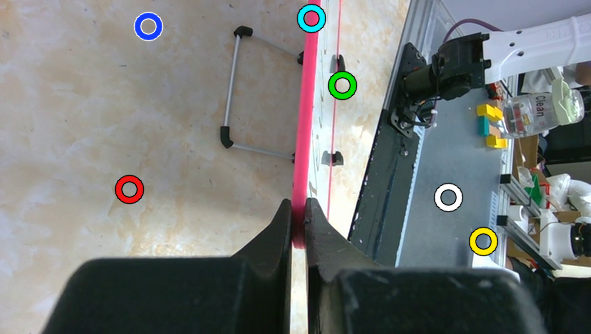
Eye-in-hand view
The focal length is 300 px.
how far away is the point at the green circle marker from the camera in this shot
It's 48.8 centimeters away.

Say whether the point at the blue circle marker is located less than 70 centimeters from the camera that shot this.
yes

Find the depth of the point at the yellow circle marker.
The depth is 74.4 centimeters.

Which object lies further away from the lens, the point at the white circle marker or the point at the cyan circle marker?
the point at the white circle marker

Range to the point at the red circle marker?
28.7 centimeters, roughly.

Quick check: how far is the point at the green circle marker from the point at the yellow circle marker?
roughly 56.3 centimeters

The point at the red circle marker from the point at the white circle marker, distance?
61.6 centimeters or so.

